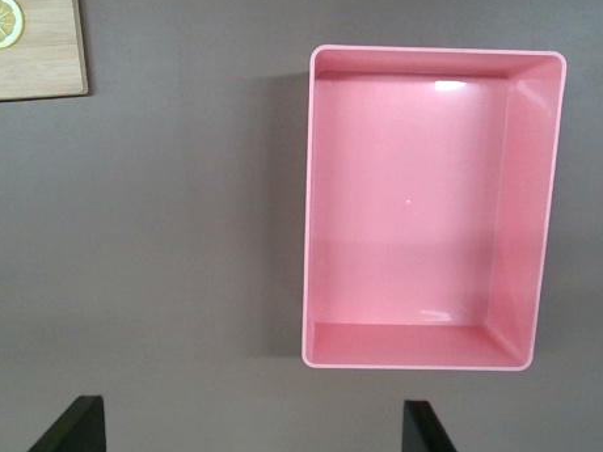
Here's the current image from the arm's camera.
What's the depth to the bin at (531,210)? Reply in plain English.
The bin at (531,210) lies at roughly 52.7 centimeters from the camera.

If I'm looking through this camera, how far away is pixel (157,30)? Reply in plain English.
From where the picture was taken, pixel (157,30) is about 55.6 centimeters away.

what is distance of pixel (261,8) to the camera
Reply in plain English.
Seen from the camera, pixel (261,8) lies at a depth of 55.5 centimeters.

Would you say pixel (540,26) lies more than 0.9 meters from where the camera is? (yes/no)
no

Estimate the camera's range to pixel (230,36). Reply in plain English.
From the lens, pixel (230,36) is about 55.9 centimeters away.

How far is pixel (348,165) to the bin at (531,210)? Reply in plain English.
The estimated distance from the bin at (531,210) to pixel (348,165) is 20.1 centimeters.

